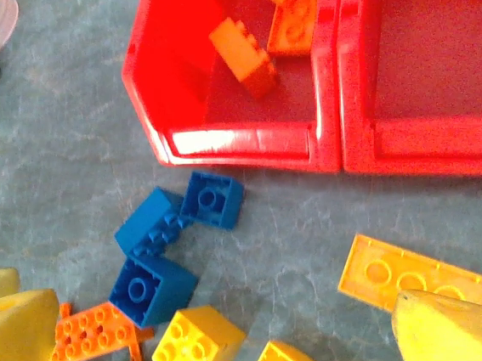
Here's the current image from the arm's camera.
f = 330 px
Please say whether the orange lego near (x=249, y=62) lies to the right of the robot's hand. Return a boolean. true
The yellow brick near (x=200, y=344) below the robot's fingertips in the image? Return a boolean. True.
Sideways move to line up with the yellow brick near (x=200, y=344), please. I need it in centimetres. Just about 1.4 cm left.
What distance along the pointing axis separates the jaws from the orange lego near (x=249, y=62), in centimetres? 15.6 cm ahead.
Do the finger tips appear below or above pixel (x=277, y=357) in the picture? In the picture, the finger tips are above pixel (x=277, y=357).
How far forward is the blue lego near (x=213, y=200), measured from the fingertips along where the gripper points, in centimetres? That'd be 12.7 cm.
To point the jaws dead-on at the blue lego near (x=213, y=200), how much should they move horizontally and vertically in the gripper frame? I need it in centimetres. Go 0.8 cm left and 3.7 cm down.
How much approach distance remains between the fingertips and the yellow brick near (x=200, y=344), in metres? 0.049 m from the fingertips.
